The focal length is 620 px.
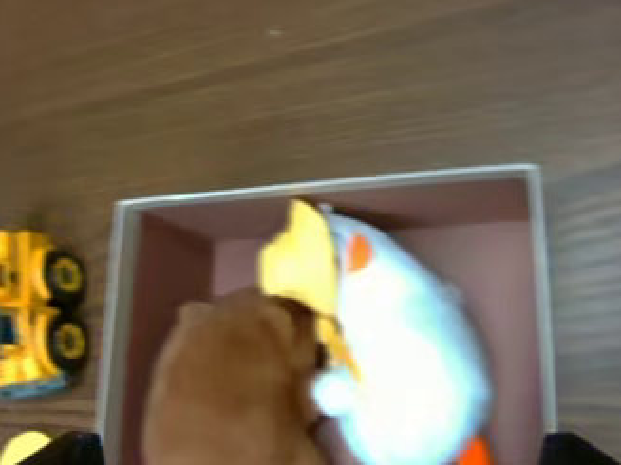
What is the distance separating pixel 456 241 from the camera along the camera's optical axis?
0.33m

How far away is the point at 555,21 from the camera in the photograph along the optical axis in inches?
13.10

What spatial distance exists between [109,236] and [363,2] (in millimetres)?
222

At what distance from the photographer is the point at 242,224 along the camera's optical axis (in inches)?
13.26

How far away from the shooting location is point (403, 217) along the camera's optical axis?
313mm

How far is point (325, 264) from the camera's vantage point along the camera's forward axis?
0.879ft

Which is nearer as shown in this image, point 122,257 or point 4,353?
point 122,257

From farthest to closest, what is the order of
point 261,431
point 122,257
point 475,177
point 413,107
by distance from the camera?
point 413,107 → point 122,257 → point 261,431 → point 475,177

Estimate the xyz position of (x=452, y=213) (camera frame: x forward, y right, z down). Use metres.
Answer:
(0.307, 0.071, -0.009)

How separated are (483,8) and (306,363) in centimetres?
22.2

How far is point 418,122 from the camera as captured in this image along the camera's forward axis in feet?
1.14

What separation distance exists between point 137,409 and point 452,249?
179mm

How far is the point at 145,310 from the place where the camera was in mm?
308

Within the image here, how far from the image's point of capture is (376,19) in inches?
14.66

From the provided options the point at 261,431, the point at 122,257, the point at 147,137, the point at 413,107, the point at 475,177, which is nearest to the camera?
the point at 475,177

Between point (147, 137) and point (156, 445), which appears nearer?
point (156, 445)

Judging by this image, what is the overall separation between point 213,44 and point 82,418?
257 mm

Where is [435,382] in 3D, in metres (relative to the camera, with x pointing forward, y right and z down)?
(0.253, 0.052, 0.062)

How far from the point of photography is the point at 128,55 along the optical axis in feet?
1.44

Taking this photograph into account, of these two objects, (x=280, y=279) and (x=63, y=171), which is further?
(x=63, y=171)

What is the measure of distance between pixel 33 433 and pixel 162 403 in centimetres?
16.4

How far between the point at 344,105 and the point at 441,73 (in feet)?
0.19

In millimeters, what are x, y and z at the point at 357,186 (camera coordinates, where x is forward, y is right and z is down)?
(267, 20, -20)
